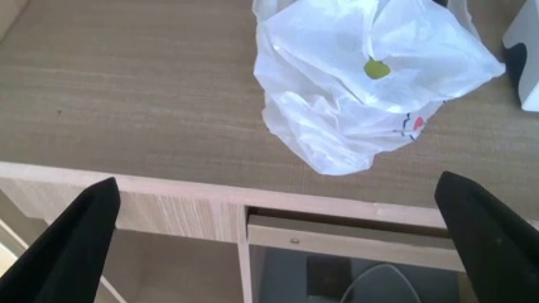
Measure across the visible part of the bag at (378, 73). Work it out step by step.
Actual span ≈ 19.0 cm
Edges: (255, 73), (501, 73)
Span in pixels = 501 - 255 = 246 px
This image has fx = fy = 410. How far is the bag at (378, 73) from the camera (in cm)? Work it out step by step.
Depth = focal length × actual span / span in pixels = 410 × 19.0 / 246 = 31.7 cm
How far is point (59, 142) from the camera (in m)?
0.395
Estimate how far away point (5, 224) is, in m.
0.527
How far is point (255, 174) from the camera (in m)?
0.365
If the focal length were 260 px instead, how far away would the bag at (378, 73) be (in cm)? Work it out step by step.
Depth = focal length × actual span / span in pixels = 260 × 19.0 / 246 = 20.1 cm
